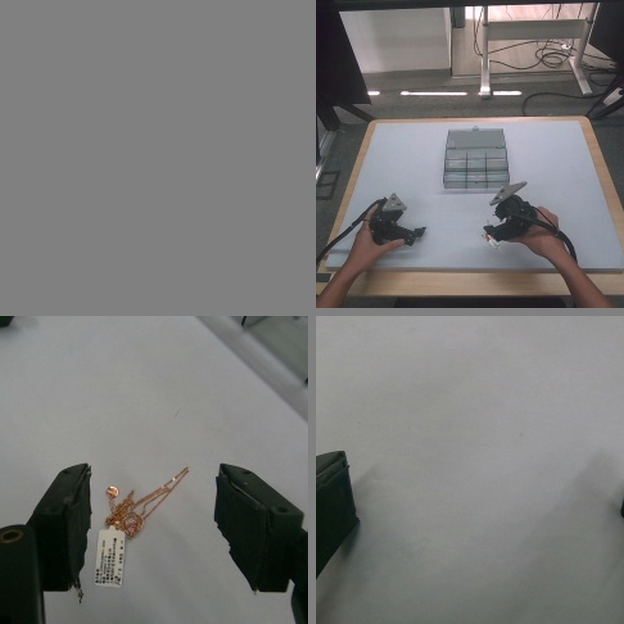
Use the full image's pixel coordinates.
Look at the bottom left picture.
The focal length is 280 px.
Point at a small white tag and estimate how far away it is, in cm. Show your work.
Position in the image: (108, 555)
Edges: (108, 585), (113, 525)
Apparent size = sqrt((113 - 108)^2 + (585 - 525)^2) = 60 px
True size ≈ 3.3 cm
Depth = focal length * true size / apparent size = 280 * 3.3 / 60 = 15.4 cm
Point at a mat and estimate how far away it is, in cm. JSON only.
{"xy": [116, 393], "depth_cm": 19.1}
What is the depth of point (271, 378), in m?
0.190
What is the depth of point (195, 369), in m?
0.195
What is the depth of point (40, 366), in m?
0.199
